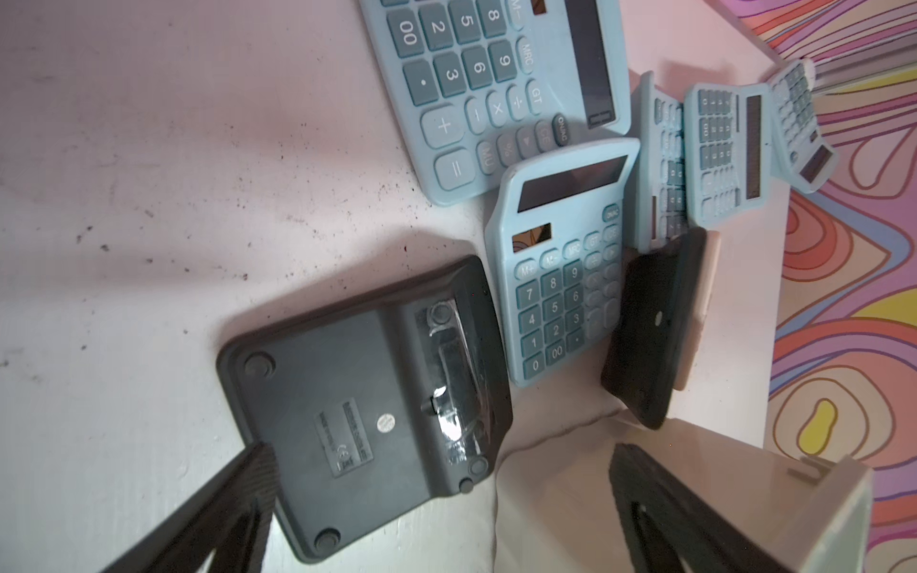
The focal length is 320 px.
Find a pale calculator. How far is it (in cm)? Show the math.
Location: (807, 158)
Edge pixels: (773, 77), (816, 190)
Span in pixels = sqrt((816 - 773)**2 + (190 - 77)**2) = 121 px
Actual span ~ 14.6 cm
Distance from the camera = focal length * actual span / span in pixels = 320 * 14.6 / 121 = 38.6 cm
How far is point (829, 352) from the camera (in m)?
0.505
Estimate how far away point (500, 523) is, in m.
0.223
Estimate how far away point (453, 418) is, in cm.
17.1
